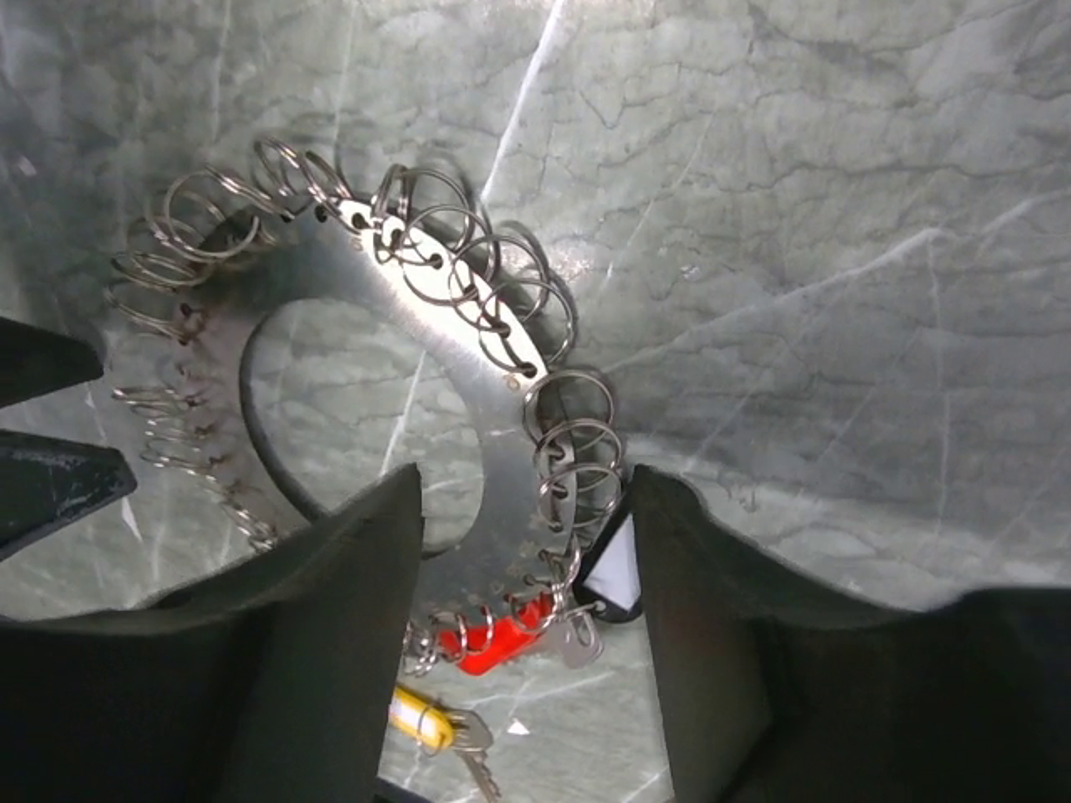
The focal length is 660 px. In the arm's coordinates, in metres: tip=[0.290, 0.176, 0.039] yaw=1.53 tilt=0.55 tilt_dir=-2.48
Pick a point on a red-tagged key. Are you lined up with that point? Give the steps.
Red-tagged key: pixel (511, 639)
Spot straight below the gripper: (566, 426)
Error right in the picture ≈ -0.016 m
Error up in the picture ≈ -0.077 m
Picture right, in the arm's axes = (cos(yaw), sin(yaw)) = (cos(1.53), sin(1.53)) = (0.041, 0.999)
Picture up, in the arm's axes = (-sin(yaw), cos(yaw)) = (-0.999, 0.041)
Move = error right × picture right + error up × picture up = -0.016 × (0.041, 0.999) + (-0.077) × (-0.999, 0.041) = (0.076, -0.019) m
Target = tip + move = (0.290, 0.176) + (0.076, -0.019) = (0.366, 0.157) m
Distance to move = √(0.076² + (-0.019)²) = 0.078 m
Lined up (within 0.02 m)? 0.078 ≥ 0.02, so no
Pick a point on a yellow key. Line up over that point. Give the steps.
Yellow key: pixel (419, 718)
Spot straight below the gripper: (566, 426)
Error right in the picture ≈ -0.056 m
Error up in the picture ≈ -0.134 m
Picture right, in the arm's axes = (cos(yaw), sin(yaw)) = (cos(1.53), sin(1.53)) = (0.041, 0.999)
Picture up, in the arm's axes = (-sin(yaw), cos(yaw)) = (-0.999, 0.041)
Move = error right × picture right + error up × picture up = -0.056 × (0.041, 0.999) + (-0.134) × (-0.999, 0.041) = (0.132, -0.061) m
Target = tip + move = (0.290, 0.176) + (0.132, -0.061) = (0.422, 0.115) m
Distance to move = √(0.132² + (-0.061)²) = 0.145 m
Already lined up (within 0.02 m)? 0.145 ≥ 0.02, so no
